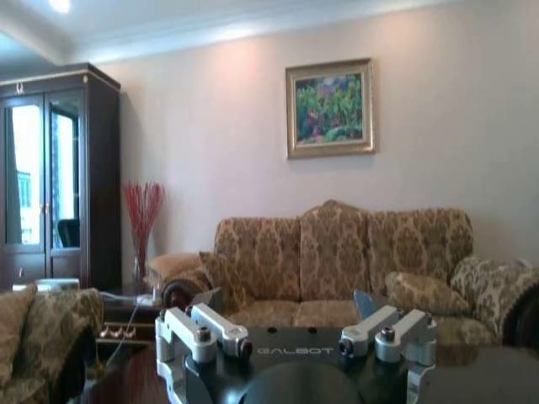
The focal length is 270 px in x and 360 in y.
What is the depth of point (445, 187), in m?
2.381
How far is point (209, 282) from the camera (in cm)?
192.4
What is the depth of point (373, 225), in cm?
223.6
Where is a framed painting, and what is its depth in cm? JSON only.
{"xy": [330, 114], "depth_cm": 259.7}
